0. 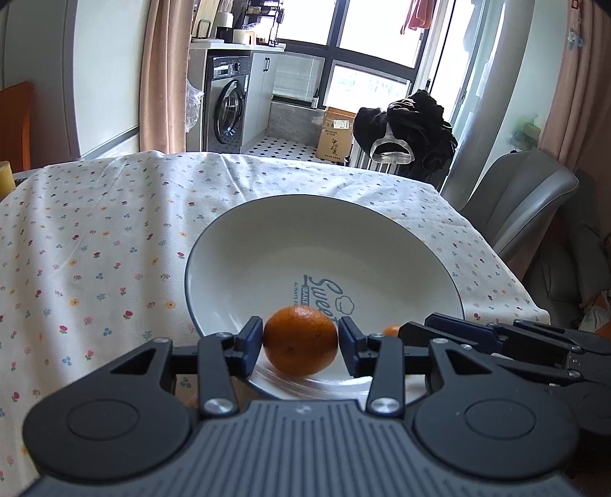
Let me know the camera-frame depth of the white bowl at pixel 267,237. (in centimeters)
24.4 cm.
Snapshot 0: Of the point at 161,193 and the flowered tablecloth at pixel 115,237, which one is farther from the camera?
The point at 161,193.
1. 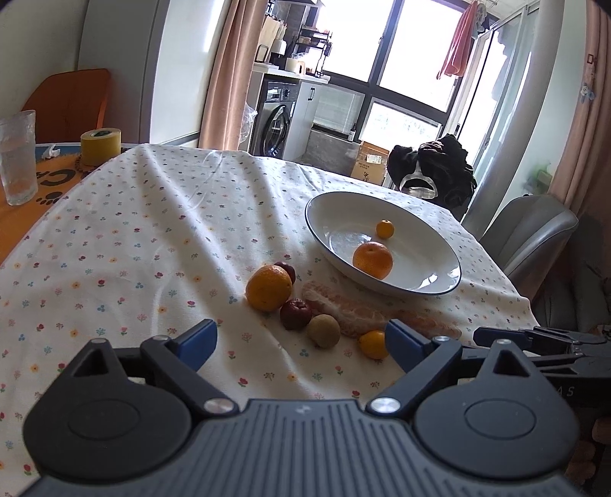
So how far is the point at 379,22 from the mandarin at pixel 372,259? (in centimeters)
295.0 cm.
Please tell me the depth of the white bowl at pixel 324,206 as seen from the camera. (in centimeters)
36.4 cm.
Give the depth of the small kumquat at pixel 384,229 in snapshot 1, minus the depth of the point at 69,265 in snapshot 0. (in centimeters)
18.7 cm.
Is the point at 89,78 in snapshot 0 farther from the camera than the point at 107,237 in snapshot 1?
Yes.
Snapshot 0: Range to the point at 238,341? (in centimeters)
10.9 cm.
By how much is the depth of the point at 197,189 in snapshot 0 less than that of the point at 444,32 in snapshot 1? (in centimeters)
146.2 cm.
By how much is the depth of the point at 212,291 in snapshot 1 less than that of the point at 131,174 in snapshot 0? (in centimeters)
8.9 cm.
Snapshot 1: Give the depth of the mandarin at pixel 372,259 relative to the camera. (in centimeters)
28.3 cm.
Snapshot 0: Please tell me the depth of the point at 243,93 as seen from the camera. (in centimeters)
169.3 cm.
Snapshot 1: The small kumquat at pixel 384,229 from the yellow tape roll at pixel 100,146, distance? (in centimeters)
48.1 cm.
